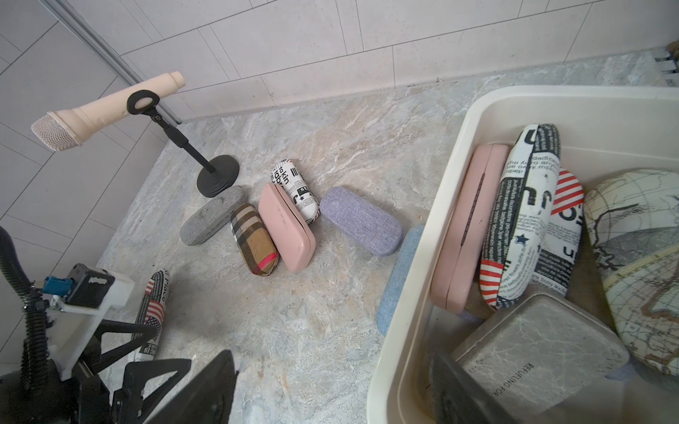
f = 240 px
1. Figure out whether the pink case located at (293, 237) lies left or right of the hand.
left
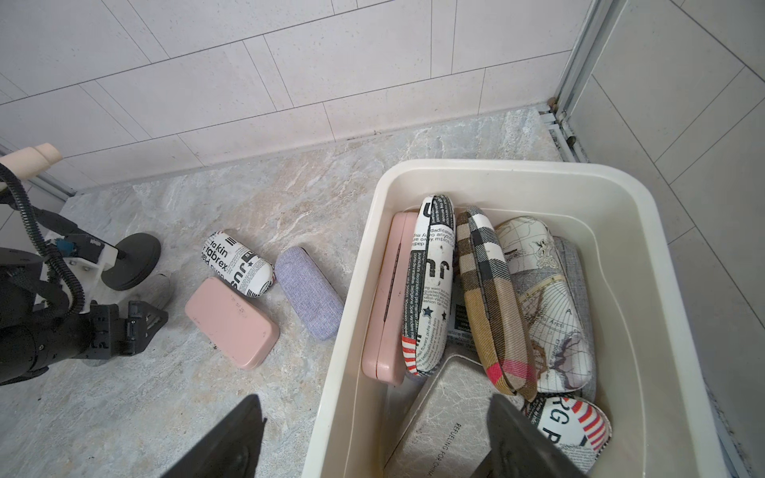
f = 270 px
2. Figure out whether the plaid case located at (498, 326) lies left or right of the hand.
right
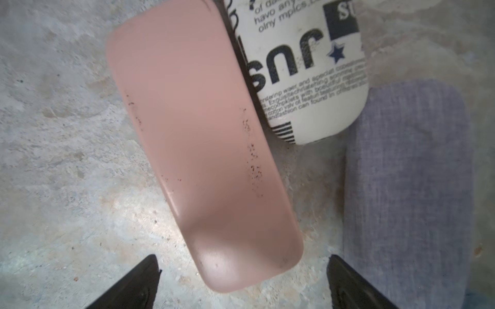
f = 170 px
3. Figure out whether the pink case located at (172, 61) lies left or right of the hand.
left
